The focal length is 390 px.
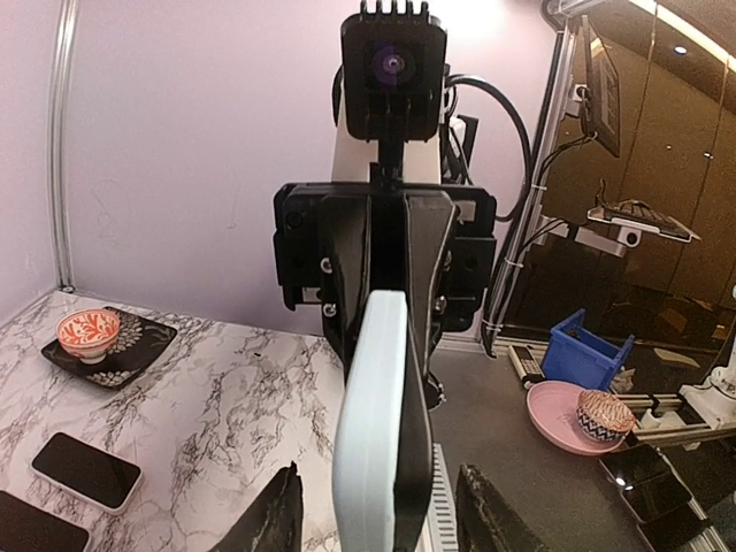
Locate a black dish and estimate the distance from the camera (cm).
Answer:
(138, 339), 59.2 cm

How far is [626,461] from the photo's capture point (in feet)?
1.673

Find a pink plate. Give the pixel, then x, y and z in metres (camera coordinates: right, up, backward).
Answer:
(564, 420), at (0.335, -0.243, -0.606)

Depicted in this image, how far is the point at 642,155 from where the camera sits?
2.270 metres

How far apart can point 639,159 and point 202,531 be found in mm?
3108

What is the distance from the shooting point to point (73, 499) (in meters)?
0.304

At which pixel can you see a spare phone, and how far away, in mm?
(86,469), 337 mm

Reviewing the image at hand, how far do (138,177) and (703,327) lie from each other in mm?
4472

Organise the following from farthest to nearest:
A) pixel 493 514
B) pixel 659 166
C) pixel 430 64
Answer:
pixel 659 166, pixel 430 64, pixel 493 514

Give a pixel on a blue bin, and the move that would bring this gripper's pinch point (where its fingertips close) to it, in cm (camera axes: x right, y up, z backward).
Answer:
(581, 351), offset (39.6, -7.7, -57.8)

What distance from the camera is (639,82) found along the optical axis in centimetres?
205.7

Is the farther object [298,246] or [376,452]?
[298,246]

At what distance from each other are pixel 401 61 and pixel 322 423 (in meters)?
0.505

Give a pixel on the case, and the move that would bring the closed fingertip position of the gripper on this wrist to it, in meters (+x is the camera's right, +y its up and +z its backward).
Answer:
[368, 437], offset (-0.002, 0.024, 0.023)

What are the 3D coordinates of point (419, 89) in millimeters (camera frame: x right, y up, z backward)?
(16, 70, -127)

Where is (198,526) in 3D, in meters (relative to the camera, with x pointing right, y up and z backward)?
(-0.193, -0.265, -0.337)

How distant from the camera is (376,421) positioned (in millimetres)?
73

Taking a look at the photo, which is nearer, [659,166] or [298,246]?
[298,246]

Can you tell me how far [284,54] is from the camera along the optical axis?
2.011 ft

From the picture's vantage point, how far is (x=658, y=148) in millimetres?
2240

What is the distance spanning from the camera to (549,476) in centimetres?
49.0

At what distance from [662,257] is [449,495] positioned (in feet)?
10.550
